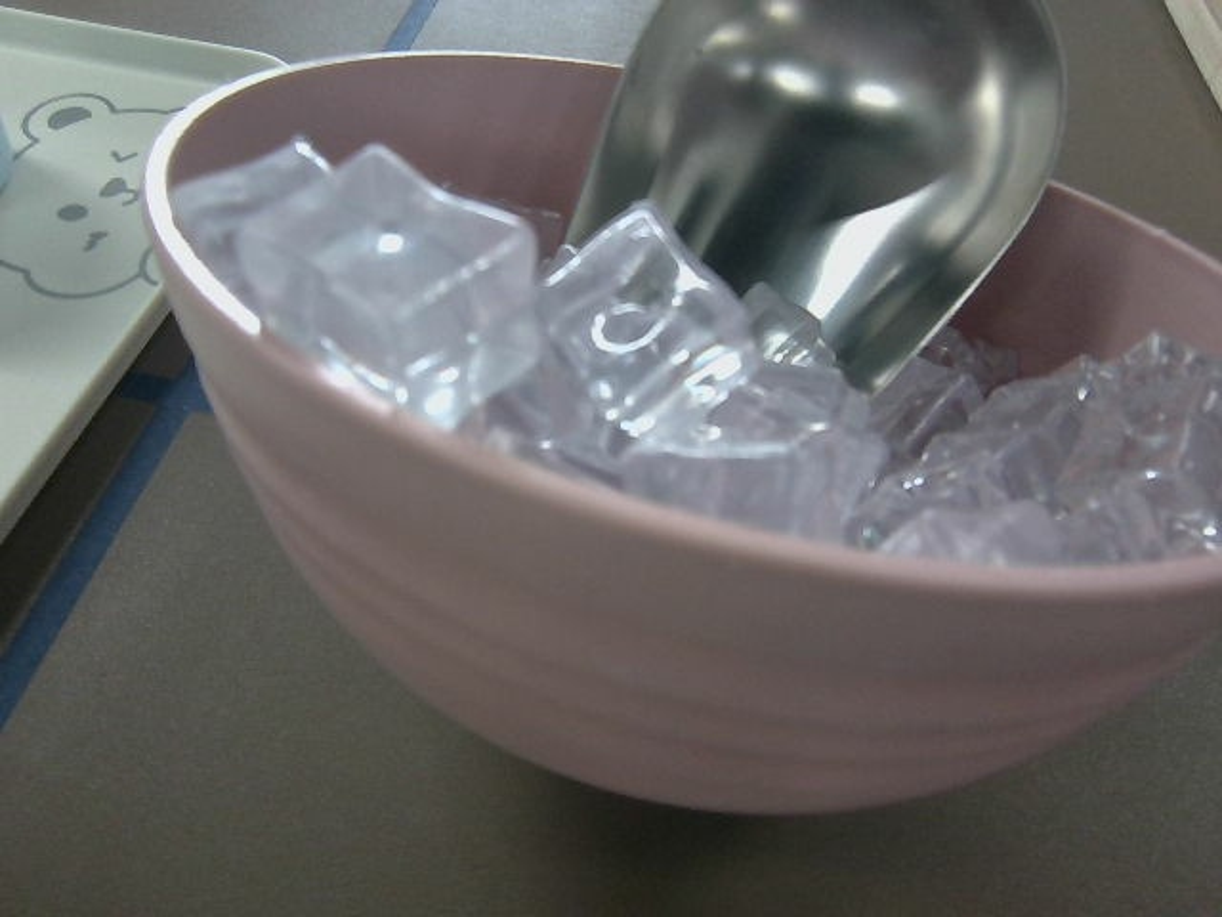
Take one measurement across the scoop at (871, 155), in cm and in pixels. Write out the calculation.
True size ≈ 9.3 cm
Edges: (642, 40), (1019, 229)
Size in pixels = √((1019 − 642)² + (229 − 40)²) = 422 px
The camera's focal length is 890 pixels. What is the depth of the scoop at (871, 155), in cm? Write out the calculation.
Depth = focal length × true size ÷ size in pixels = 890 × 9.3 ÷ 422 = 19.6 cm
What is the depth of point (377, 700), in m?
0.210
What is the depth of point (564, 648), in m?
0.103
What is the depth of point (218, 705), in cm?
20.7
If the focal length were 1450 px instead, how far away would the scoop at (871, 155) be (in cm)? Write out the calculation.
Depth = focal length × true size ÷ size in pixels = 1450 × 9.3 ÷ 422 = 32.0 cm
